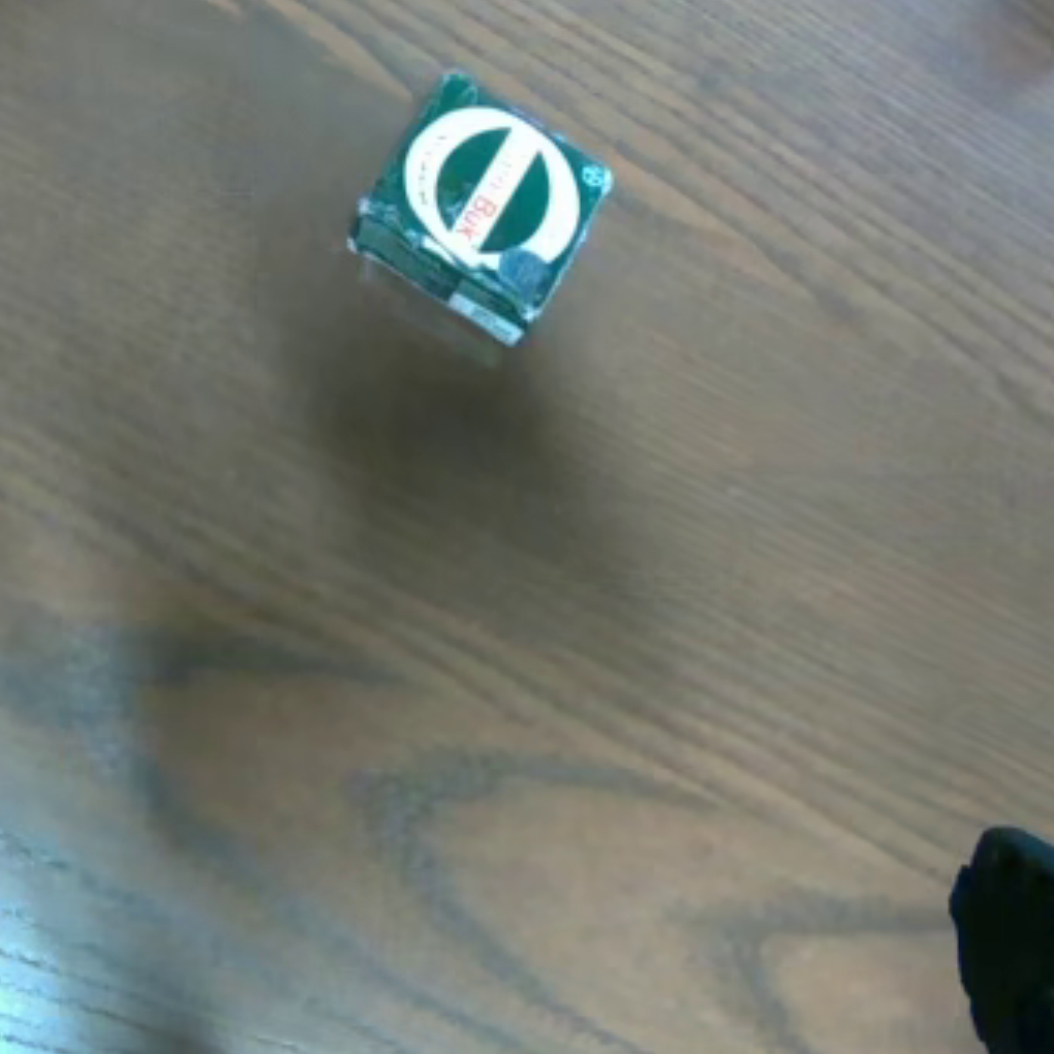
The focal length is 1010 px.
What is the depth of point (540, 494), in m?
0.31
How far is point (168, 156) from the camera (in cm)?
30.2
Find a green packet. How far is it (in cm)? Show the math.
Pixel: (478, 206)
Endpoints: (394, 153), (570, 263)
Size in pixels = sqrt((570 - 394)^2 + (263 - 153)^2) = 208 px
Real size: about 6.2 cm
Depth = focal length * real size / size in pixels = 1010 * 6.2 / 208 = 30.1 cm
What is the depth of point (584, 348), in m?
0.33
